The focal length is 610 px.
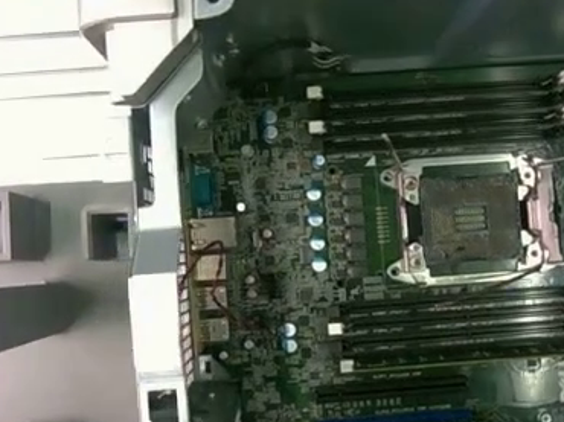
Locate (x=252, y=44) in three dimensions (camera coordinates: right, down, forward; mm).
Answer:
(-14, -82, 303)

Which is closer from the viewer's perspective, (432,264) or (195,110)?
(195,110)

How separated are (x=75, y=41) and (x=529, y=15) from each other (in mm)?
267

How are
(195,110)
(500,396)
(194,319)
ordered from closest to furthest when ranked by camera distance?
(195,110)
(194,319)
(500,396)

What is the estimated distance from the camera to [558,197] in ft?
1.179

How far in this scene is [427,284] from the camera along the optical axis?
35.5cm

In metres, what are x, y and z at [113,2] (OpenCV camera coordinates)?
(-0.059, -0.073, 0.215)

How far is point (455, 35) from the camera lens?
31.3cm

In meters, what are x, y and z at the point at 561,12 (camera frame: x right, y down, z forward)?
(0.136, -0.096, 0.292)

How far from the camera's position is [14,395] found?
36.3 centimetres

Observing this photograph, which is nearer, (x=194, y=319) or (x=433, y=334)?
(x=194, y=319)

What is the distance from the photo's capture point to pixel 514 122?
361mm

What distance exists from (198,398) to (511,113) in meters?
0.244

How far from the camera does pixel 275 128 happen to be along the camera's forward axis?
14.08 inches

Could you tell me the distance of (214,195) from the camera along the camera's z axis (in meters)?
0.358

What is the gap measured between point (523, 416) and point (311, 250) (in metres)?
0.160

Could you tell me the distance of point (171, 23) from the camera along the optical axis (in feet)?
0.709

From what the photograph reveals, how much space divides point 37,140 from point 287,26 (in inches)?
7.44

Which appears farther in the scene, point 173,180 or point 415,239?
point 415,239

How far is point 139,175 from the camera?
22.5 centimetres

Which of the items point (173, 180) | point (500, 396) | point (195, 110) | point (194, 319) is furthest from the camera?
point (500, 396)

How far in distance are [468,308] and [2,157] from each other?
0.300 metres

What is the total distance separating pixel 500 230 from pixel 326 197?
0.345 ft
